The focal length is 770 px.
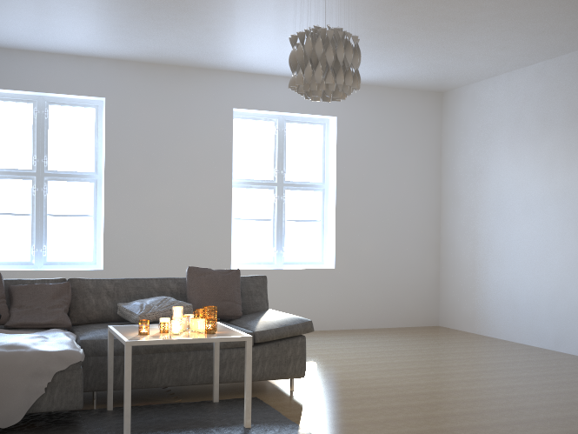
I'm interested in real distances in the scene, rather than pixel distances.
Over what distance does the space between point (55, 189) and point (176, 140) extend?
4.24 feet

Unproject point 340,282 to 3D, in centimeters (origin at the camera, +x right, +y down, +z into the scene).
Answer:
(58, 74, 868)

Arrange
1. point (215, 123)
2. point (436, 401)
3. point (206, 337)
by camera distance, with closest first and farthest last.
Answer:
point (206, 337) < point (436, 401) < point (215, 123)

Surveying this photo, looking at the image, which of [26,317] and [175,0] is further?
[175,0]

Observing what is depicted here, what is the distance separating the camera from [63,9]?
615cm

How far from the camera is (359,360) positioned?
6.52 meters

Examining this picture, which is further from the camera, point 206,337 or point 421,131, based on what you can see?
point 421,131

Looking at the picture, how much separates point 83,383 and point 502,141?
5301mm

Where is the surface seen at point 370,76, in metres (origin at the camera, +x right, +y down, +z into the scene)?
(0.88, -1.52, 8.32)

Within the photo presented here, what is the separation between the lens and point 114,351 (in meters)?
4.76

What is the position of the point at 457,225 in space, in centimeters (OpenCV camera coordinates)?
(194, 10, 878)

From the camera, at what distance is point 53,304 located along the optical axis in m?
5.26

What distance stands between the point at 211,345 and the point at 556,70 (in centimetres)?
439

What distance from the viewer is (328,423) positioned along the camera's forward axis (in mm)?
4305

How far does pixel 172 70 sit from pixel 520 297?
424 cm

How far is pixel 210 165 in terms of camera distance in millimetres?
8192

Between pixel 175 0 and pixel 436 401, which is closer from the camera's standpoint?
pixel 436 401

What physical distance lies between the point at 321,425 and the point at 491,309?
433cm

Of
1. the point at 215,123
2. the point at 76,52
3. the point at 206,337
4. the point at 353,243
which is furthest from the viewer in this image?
the point at 353,243

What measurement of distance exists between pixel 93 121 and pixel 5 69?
0.95 meters

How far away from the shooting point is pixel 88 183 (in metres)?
8.01

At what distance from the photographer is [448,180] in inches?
354

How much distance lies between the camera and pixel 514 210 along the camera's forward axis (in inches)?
306
